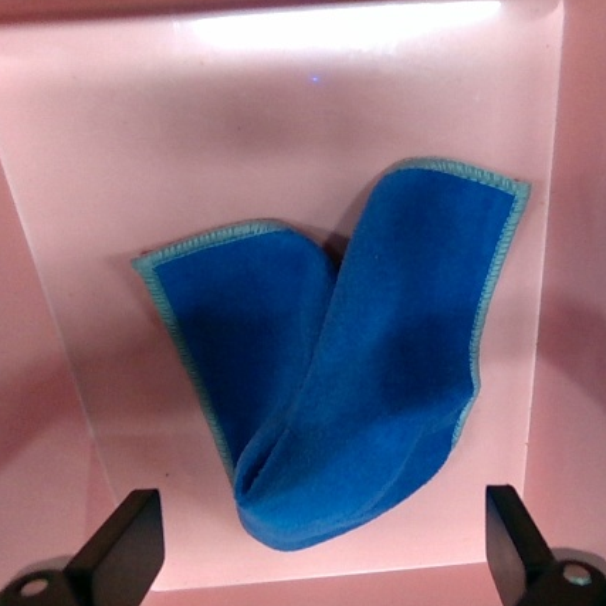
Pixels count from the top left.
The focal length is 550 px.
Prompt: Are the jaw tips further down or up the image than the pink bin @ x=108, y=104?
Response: down

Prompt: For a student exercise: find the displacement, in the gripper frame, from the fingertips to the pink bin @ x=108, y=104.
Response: 3.3 inches to the left, 4.9 inches up, 2.2 inches forward

